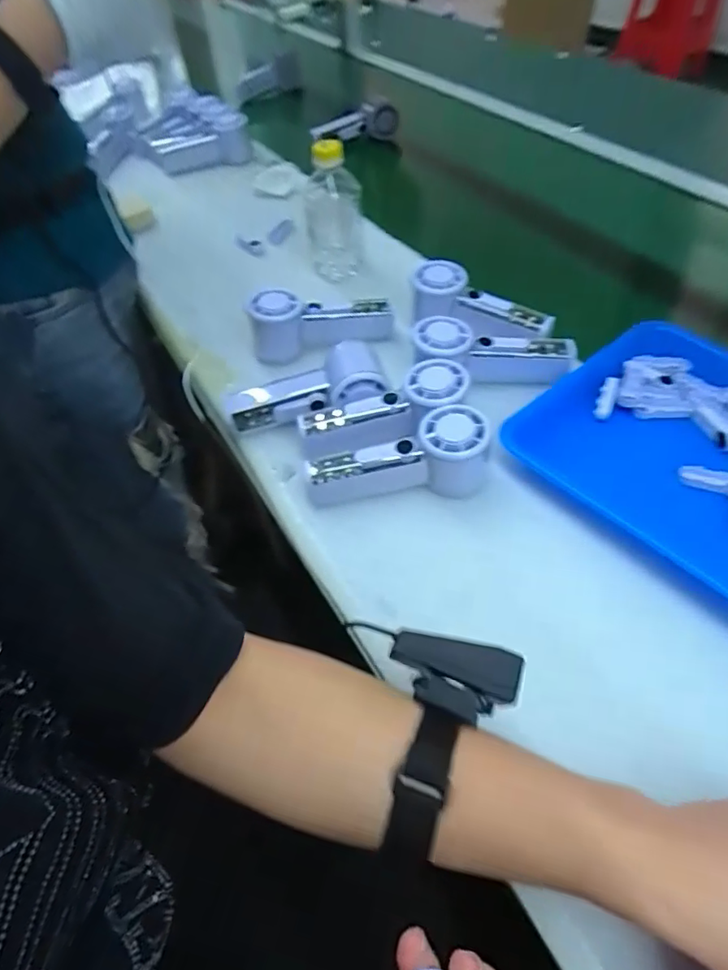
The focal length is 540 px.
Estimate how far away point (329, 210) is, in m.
0.624
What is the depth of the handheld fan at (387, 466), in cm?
45.1
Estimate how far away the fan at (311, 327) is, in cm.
57.9
